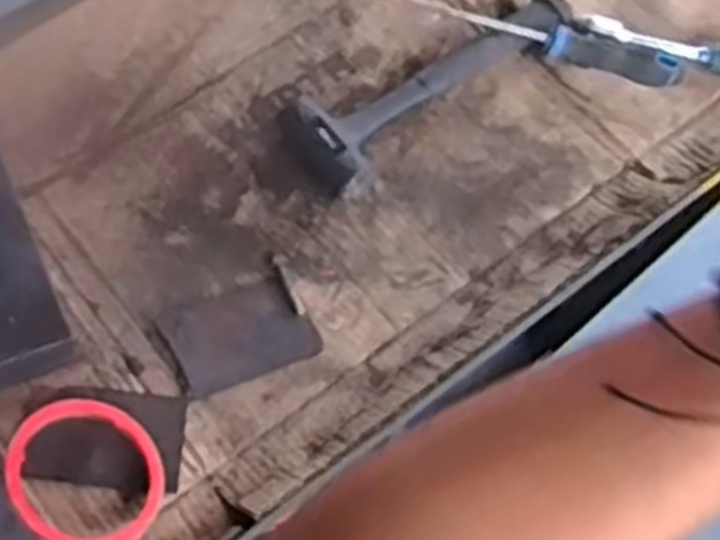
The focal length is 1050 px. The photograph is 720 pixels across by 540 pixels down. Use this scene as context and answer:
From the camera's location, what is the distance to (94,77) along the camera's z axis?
0.851 meters

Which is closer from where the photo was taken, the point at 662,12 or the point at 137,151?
the point at 137,151

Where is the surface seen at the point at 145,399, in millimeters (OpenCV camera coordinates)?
(-156, 95, 761)

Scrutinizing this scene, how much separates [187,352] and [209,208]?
0.126 m

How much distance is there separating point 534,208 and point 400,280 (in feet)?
0.425

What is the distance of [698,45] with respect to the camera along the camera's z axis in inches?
38.15

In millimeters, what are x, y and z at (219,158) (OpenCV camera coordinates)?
(-115, -92, 860)

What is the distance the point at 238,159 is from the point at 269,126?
0.139 feet

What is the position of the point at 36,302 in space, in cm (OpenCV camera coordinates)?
(-22.7, 2.4, 71.9)

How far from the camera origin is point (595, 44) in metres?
0.906

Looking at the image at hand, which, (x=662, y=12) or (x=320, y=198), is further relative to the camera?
(x=662, y=12)

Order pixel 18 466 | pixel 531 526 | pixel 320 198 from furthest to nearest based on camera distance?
pixel 320 198 → pixel 18 466 → pixel 531 526

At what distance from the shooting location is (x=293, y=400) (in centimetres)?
78.2

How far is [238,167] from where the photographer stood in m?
0.861

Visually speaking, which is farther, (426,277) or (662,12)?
(662,12)

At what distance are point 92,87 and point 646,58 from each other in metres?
0.459

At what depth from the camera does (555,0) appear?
3.099ft

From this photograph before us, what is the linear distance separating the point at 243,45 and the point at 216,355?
0.283 m

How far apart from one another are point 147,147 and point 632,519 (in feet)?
1.824

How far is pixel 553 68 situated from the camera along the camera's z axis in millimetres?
945

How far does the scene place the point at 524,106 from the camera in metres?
0.923

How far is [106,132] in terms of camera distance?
843mm

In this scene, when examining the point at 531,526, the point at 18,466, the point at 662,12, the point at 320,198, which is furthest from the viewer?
the point at 662,12
